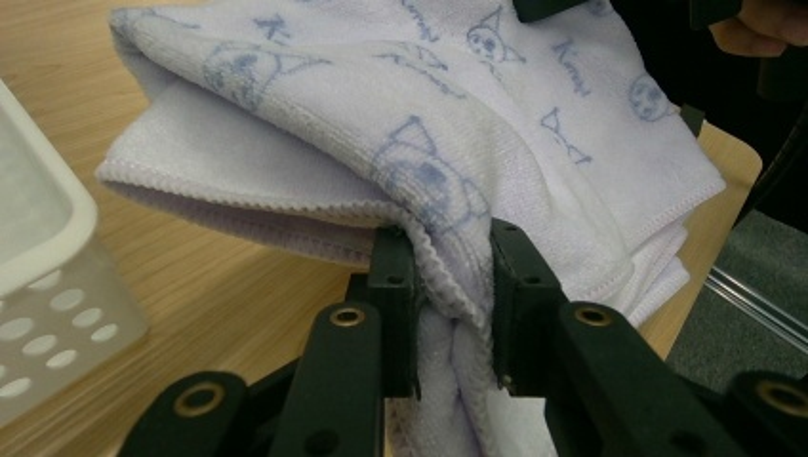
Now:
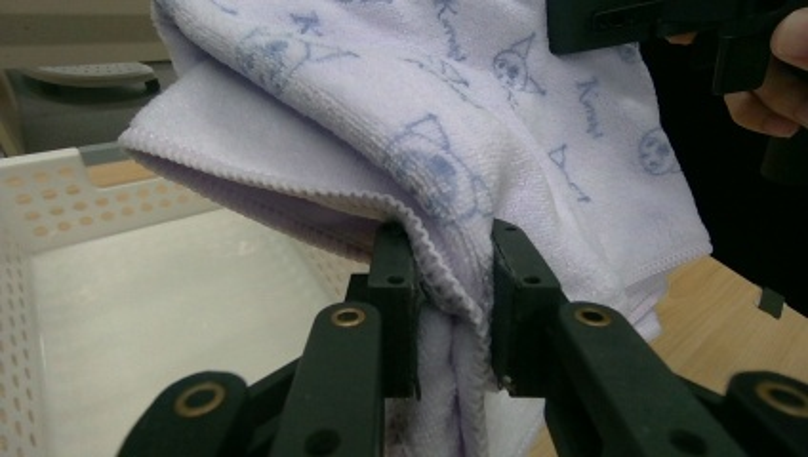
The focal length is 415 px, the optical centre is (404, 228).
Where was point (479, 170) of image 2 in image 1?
moved
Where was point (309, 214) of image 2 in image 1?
moved
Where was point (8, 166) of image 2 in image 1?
out of view
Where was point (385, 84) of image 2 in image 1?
moved
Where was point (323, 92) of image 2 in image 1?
moved
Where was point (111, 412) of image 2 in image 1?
out of view
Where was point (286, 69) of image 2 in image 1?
moved
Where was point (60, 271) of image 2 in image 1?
out of view
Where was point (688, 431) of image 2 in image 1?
on the gripper
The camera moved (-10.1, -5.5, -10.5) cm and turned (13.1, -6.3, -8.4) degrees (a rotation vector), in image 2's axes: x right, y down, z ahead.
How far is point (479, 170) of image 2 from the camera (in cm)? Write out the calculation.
In image 1: it moved, so can't triangulate
Depth ≈ 9.4 cm
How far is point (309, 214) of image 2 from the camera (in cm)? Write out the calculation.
In image 1: it moved, so can't triangulate
Depth ≈ 11.2 cm
